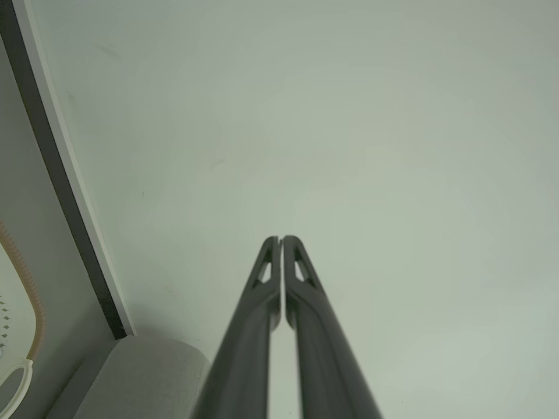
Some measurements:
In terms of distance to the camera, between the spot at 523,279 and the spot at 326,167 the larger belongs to the spot at 523,279.
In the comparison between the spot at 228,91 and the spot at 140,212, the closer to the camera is the spot at 228,91.
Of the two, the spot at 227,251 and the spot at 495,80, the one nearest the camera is the spot at 495,80.
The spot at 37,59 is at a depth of 19.5 inches.
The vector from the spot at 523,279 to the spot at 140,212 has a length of 37.9 inches.
